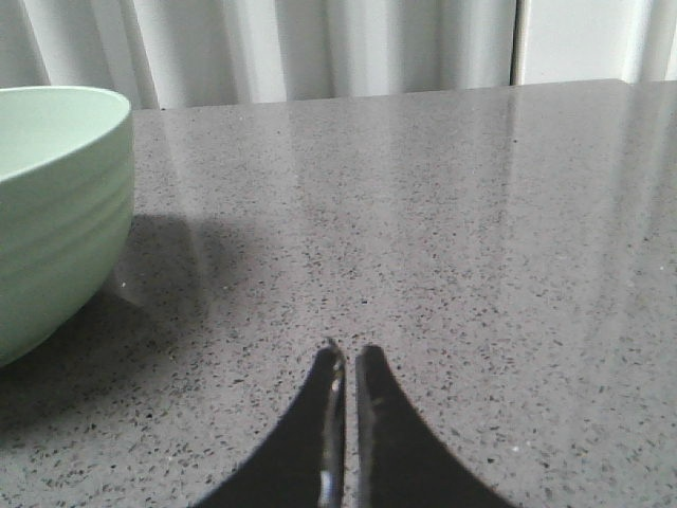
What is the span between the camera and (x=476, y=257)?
0.941 feet

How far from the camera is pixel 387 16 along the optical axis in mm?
583

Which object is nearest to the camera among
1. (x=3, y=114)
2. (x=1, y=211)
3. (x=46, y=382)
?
(x=1, y=211)

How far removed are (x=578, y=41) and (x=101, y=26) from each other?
0.557 metres

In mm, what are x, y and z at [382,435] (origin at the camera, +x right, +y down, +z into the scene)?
(6, 29, 78)

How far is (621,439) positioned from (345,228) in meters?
0.194

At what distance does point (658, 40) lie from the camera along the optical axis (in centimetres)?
57.7

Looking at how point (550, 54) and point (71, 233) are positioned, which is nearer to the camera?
point (71, 233)

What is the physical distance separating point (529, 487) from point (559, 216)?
19.8 centimetres

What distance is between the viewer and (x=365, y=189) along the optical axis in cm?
38.1

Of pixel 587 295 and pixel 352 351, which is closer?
pixel 352 351

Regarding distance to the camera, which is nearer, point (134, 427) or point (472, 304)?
point (134, 427)

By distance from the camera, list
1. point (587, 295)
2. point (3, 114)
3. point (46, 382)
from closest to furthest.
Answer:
point (46, 382) < point (587, 295) < point (3, 114)

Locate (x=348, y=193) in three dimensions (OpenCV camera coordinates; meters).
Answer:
(0.004, -0.037, 0.379)

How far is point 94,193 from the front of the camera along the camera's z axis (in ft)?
0.661

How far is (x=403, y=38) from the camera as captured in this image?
594 mm

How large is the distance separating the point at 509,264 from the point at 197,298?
16.7 cm

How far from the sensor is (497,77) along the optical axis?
0.611 metres

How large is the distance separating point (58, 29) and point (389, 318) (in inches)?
23.04

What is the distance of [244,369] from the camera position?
0.221m

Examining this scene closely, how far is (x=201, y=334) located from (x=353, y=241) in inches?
4.34

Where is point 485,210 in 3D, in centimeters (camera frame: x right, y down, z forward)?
(9.3, -2.2, 33.9)

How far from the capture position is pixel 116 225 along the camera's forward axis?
0.743ft
